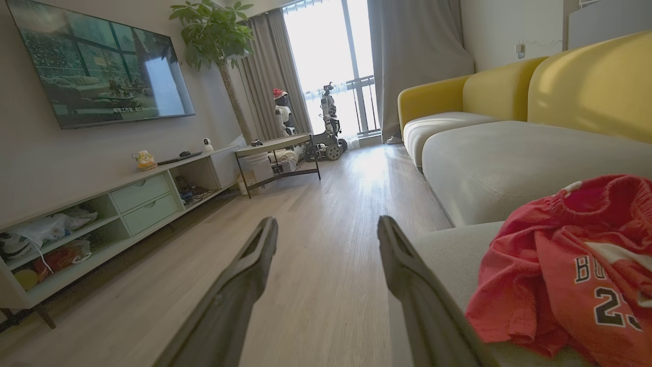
the spot at (468, 157) depth estimate: 3.1 ft
estimated depth of the spot at (301, 34): 11.8 ft
true distance the spot at (107, 100) to the spot at (334, 183): 5.9 ft
Euclidean distance the spot at (323, 97) to the spot at (468, 157): 8.8 ft
estimated depth of the spot at (334, 183): 7.5 ft
more remote of the spot at (133, 17) and the spot at (107, 100): The spot at (133, 17)
camera-to-spot at (473, 205) distance: 2.4 ft
